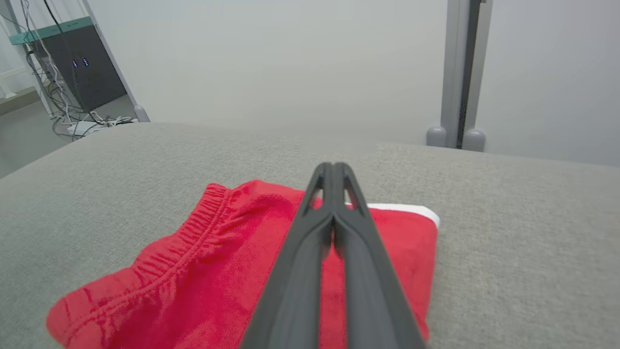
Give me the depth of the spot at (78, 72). 1692 mm
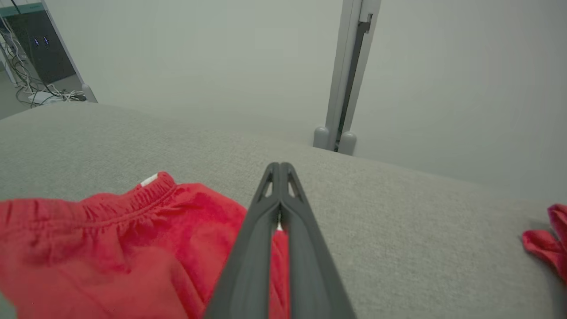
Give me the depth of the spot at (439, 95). 435 mm
